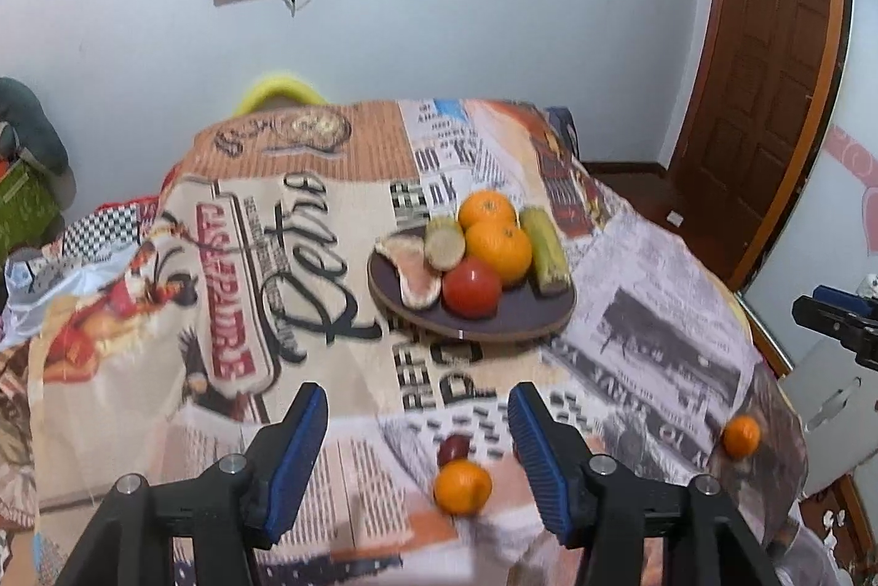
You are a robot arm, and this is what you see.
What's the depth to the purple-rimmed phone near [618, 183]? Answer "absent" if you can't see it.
absent

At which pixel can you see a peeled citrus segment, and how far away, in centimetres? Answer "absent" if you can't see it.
[412, 272], 31.7 cm

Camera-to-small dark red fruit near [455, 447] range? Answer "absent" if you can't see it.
22.4 cm

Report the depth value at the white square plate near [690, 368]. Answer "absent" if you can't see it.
absent

